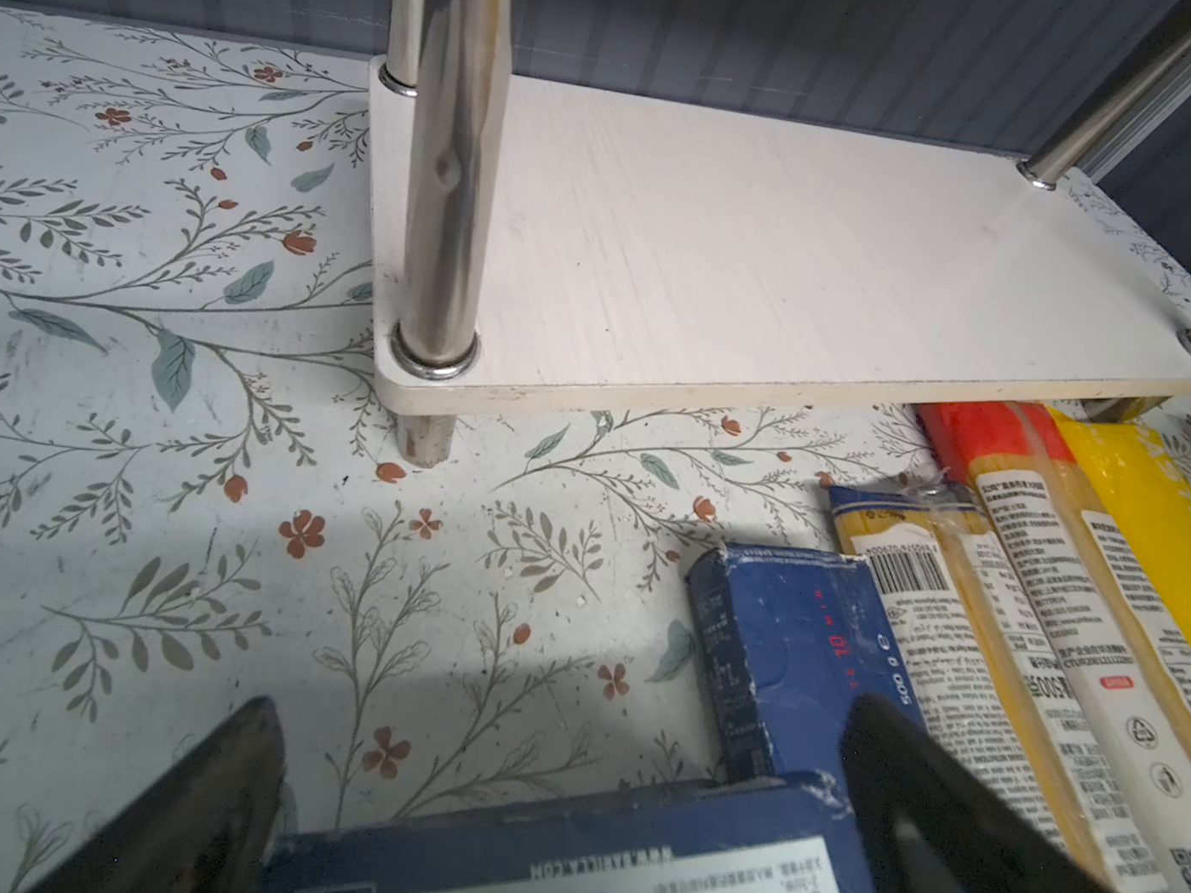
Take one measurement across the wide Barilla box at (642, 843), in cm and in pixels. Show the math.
Real size: about 12.7 cm
Edge pixels: (287, 843), (842, 843)
Apparent size = 842 - 287 = 555 px
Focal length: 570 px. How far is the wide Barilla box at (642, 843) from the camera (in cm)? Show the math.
Distance from the camera = focal length * real size / apparent size = 570 * 12.7 / 555 = 13.0 cm
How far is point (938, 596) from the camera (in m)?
0.249
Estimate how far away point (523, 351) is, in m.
0.211
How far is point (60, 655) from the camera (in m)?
0.179
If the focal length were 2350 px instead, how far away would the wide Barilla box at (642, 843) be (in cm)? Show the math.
Distance from the camera = focal length * real size / apparent size = 2350 * 12.7 / 555 = 53.8 cm
